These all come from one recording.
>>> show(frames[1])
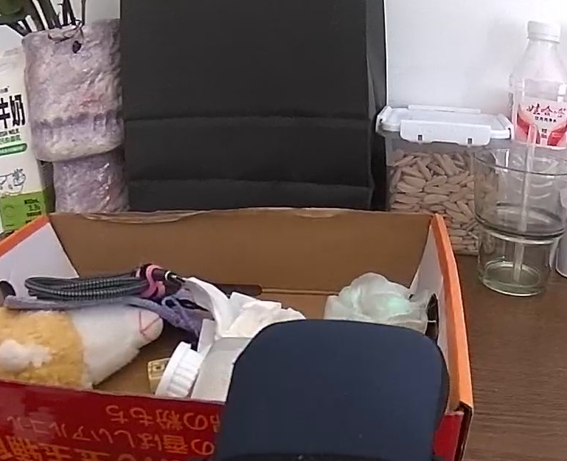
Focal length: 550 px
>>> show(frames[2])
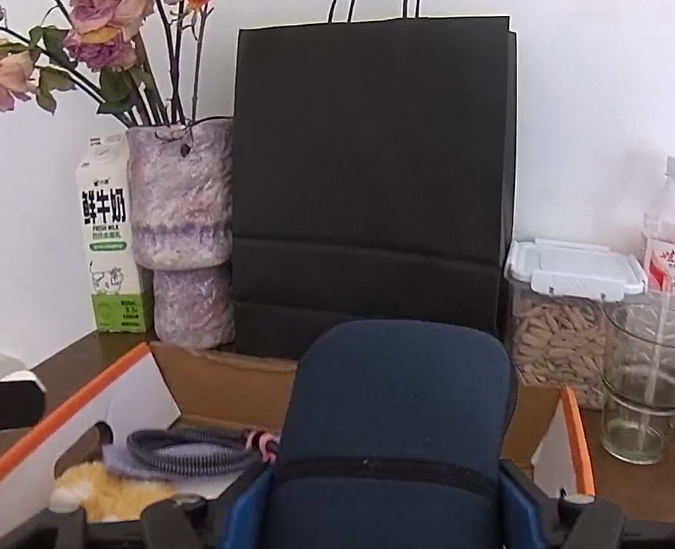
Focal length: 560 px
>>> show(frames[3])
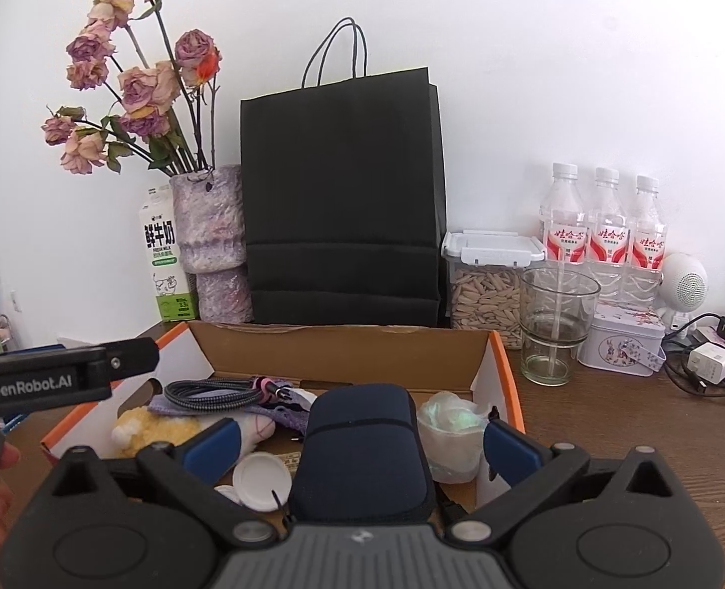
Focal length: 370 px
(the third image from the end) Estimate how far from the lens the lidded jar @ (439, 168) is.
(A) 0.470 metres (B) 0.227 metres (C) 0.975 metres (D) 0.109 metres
A
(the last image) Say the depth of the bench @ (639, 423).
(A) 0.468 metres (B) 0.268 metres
B
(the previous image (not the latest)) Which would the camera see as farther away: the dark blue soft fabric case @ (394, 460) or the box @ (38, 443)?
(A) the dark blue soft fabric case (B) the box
B
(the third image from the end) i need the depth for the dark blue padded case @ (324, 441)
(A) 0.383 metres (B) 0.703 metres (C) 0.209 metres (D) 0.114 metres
D
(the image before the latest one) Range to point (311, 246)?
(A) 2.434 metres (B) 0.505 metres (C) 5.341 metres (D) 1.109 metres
B
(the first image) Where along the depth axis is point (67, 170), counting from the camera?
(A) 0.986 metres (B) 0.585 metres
B
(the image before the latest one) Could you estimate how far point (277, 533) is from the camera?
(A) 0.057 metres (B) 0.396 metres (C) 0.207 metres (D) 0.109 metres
D
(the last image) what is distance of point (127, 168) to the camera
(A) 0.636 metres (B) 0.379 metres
A
